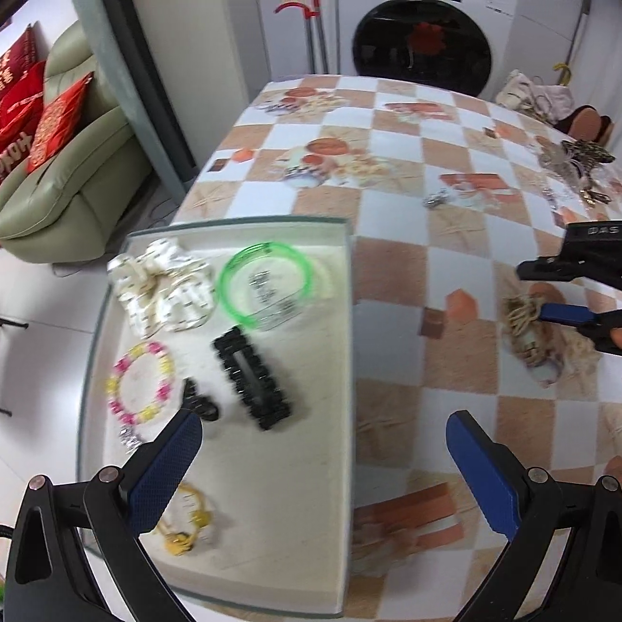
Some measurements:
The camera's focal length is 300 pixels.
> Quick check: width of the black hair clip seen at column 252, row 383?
about 0.031 m
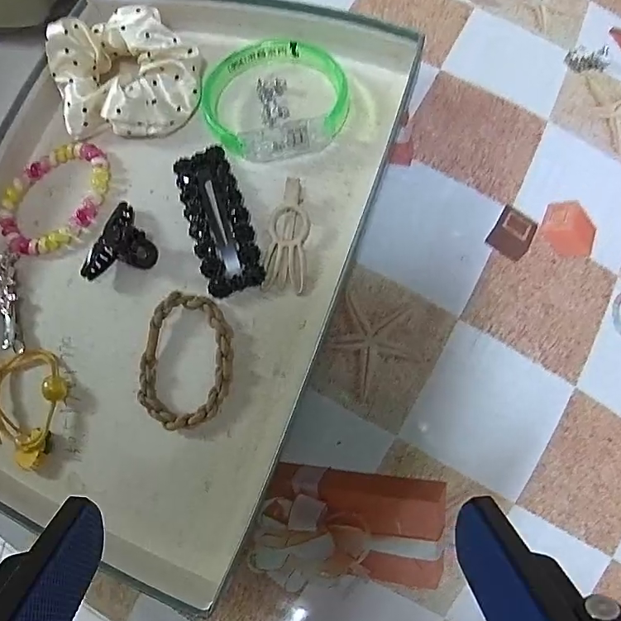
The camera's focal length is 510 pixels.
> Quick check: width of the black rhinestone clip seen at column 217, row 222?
about 0.031 m
